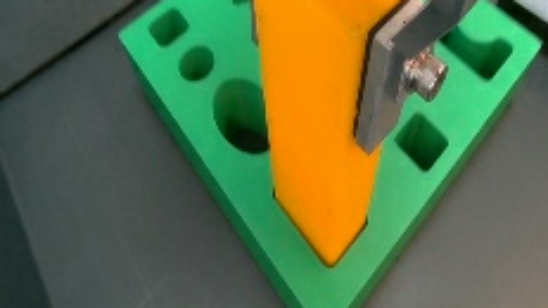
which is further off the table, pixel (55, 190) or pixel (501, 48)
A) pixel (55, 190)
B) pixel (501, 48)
B
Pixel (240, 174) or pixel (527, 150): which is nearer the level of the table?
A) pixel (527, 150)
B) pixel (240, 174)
A
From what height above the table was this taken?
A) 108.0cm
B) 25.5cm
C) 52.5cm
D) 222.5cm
B
